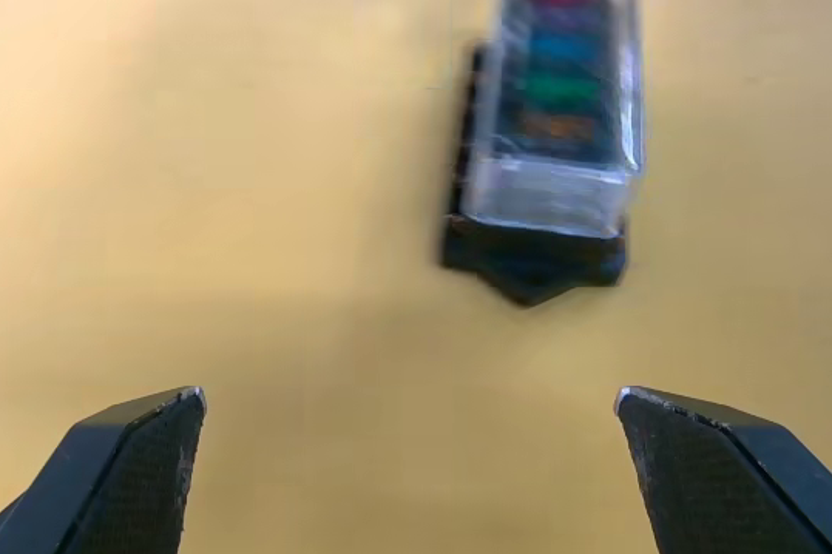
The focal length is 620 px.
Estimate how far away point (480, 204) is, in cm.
17.4
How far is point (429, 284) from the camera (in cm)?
18.7
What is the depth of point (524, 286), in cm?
17.8
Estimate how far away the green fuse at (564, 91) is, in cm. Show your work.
Real span: about 1.9 cm
Edges: (526, 88), (597, 94)
Apparent span = sqrt((597 - 526)^2 + (94 - 88)^2) = 71 px
Distance from the camera = focal length * real span / apparent span = 620 * 1.9 / 71 = 16.6 cm
